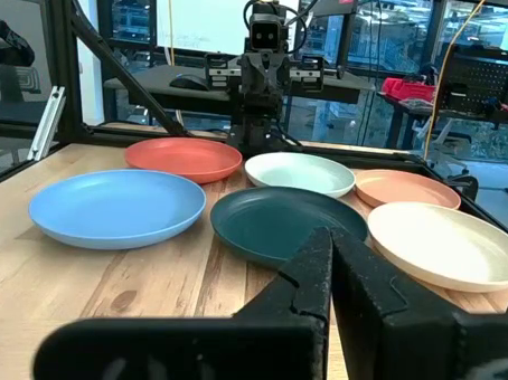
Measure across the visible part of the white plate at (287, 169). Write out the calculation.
Real size ≈ 19.2 cm
Edges: (245, 164), (354, 181)
Size in the image = √((354 − 245)² + (181 − 164)²) = 110 px
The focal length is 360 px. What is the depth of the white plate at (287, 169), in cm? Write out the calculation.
Depth = focal length × real size ÷ size in the image = 360 × 19.2 ÷ 110 = 62.8 cm
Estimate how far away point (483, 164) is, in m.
3.865
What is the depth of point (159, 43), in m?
3.009
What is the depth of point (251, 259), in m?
0.392
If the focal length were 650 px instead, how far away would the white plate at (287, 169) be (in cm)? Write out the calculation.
Depth = focal length × real size ÷ size in the image = 650 × 19.2 ÷ 110 = 113.5 cm
